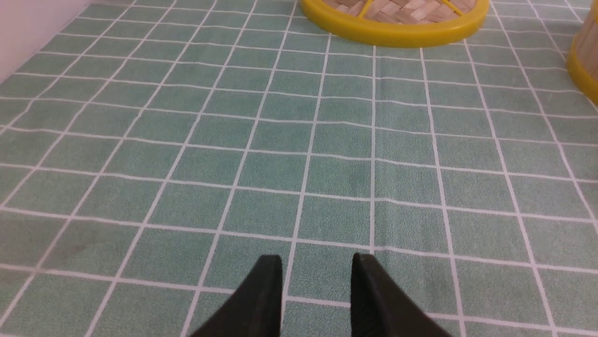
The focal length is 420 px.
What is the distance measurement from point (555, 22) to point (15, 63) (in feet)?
1.91

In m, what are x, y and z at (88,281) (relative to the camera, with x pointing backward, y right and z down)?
(-0.234, -0.118, 0.059)

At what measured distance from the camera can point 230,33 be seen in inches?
17.91

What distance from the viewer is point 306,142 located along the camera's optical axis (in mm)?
327

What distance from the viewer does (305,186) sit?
11.50 inches

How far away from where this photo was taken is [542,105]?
0.38 metres

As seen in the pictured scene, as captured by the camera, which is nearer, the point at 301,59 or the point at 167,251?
the point at 167,251

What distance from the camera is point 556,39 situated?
47.1 centimetres

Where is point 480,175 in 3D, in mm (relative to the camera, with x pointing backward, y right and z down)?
(-310, 131, 1)

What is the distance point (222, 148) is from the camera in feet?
1.04

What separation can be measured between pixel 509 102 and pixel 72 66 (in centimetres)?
40.1

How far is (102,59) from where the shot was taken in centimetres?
40.6

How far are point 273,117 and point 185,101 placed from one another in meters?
0.08

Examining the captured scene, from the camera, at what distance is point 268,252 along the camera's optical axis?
0.825 ft

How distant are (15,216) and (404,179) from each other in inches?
10.08

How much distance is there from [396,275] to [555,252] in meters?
0.10

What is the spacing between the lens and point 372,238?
10.34 inches

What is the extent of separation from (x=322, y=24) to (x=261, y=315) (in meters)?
0.42

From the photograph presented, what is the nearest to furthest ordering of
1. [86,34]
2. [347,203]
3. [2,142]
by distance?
1. [347,203]
2. [2,142]
3. [86,34]

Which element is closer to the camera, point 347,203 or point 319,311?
point 319,311

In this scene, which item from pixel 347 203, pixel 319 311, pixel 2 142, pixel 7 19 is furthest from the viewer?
pixel 7 19

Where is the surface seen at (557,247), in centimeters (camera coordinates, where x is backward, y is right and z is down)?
(-26.4, 15.9, 4.6)
